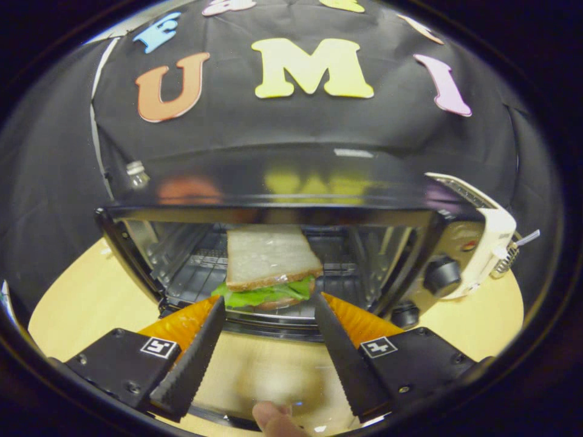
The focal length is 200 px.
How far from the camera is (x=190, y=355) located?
57 mm

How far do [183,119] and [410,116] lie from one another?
0.691 meters

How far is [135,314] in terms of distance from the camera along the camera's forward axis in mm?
208

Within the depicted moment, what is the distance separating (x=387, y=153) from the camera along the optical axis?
522mm

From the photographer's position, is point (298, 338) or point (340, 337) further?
point (298, 338)

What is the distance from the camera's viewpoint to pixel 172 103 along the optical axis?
1.383 feet

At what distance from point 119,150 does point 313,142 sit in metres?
0.636

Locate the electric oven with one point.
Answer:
[292,200]

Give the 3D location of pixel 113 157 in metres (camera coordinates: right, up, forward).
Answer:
(-0.590, 0.248, 0.422)

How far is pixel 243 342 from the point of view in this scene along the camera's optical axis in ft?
0.664

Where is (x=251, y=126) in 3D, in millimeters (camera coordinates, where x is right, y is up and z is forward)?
(-102, 292, 481)

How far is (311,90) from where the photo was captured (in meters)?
0.437

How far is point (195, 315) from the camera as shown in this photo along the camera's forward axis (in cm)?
9.8

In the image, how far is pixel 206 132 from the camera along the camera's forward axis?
47.6 cm

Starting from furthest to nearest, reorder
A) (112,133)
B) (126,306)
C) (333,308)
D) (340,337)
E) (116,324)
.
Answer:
(112,133)
(126,306)
(116,324)
(333,308)
(340,337)

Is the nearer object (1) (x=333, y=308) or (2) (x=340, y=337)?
(2) (x=340, y=337)

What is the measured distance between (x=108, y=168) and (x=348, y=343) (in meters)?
0.792

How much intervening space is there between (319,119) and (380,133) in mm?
187
